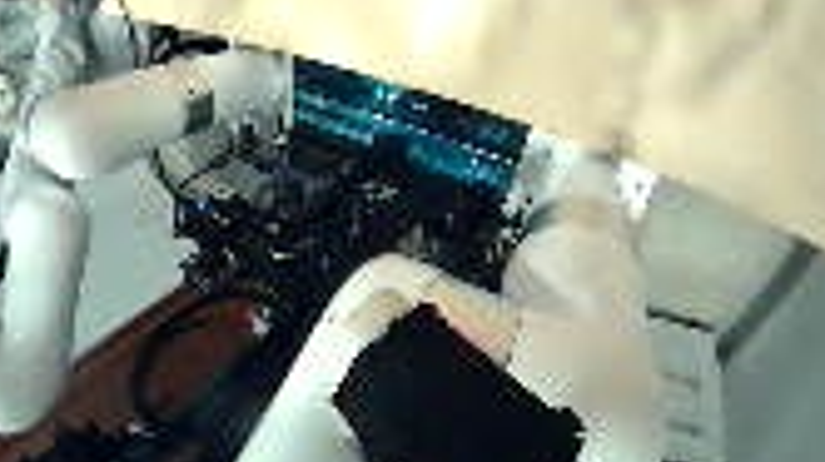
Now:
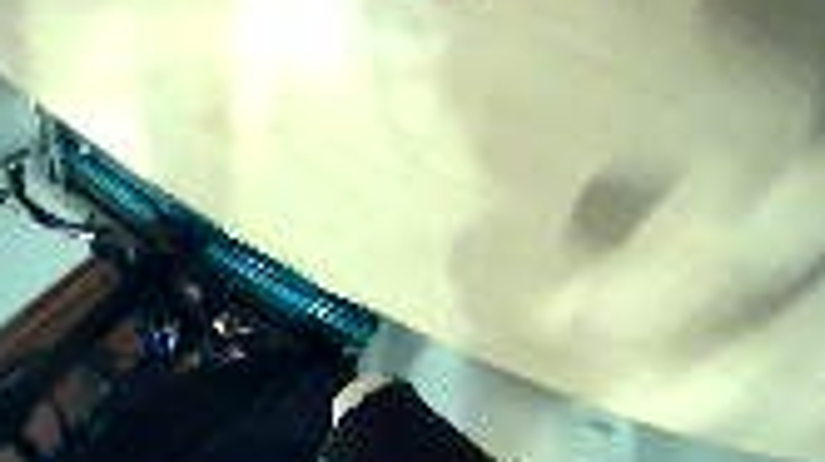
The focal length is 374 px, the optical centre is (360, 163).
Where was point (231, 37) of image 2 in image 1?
[466, 8]
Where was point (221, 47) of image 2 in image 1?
[461, 12]
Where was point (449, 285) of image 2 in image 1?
[557, 95]
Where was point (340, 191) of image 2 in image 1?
[511, 62]
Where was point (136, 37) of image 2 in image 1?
[414, 12]
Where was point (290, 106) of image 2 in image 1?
[491, 31]
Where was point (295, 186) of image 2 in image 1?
[491, 64]
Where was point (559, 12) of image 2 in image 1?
out of view
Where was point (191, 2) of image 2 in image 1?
out of view
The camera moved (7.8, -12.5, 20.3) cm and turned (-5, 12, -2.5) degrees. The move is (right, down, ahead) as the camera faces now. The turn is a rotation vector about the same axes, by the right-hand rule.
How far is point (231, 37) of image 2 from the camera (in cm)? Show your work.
Same point in image 1: (466, 8)
Lens distortion: too large to triangulate
Depth ≈ 11.7 cm
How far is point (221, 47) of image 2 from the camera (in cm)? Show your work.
Same point in image 1: (461, 12)
Lens distortion: too large to triangulate
Depth ≈ 12.0 cm
